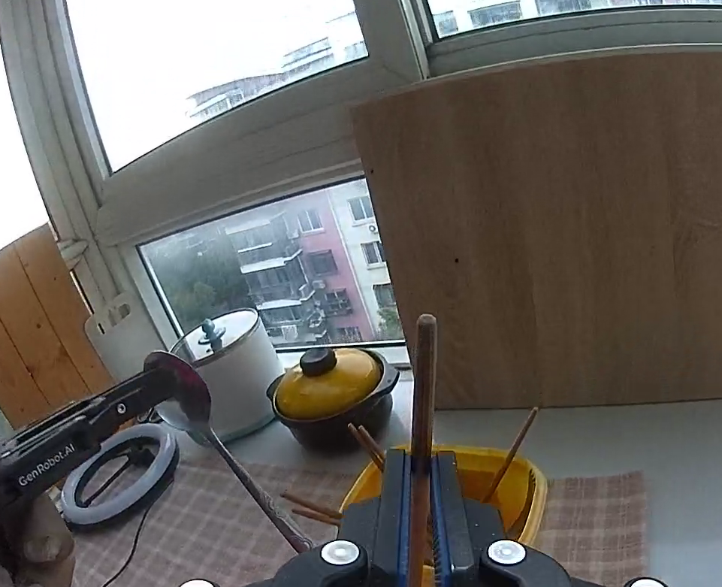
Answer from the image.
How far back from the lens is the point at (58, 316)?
~75.5 cm.
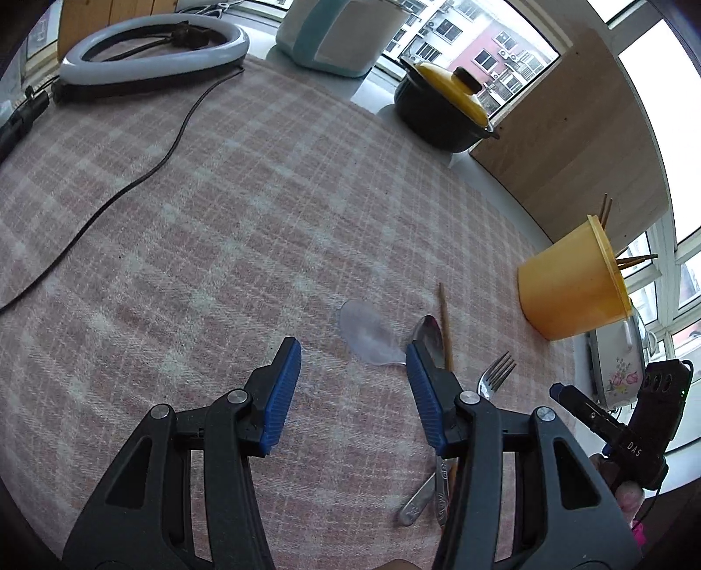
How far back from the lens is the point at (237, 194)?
~16.5 cm.
